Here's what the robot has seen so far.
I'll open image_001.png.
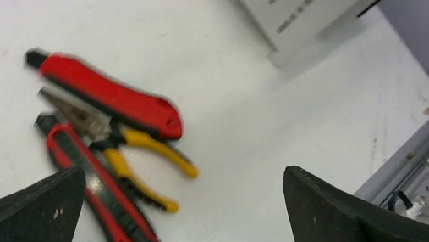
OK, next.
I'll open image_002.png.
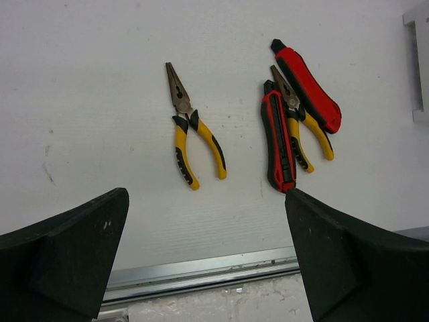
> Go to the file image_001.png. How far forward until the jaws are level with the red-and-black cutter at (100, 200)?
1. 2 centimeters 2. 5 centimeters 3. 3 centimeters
2
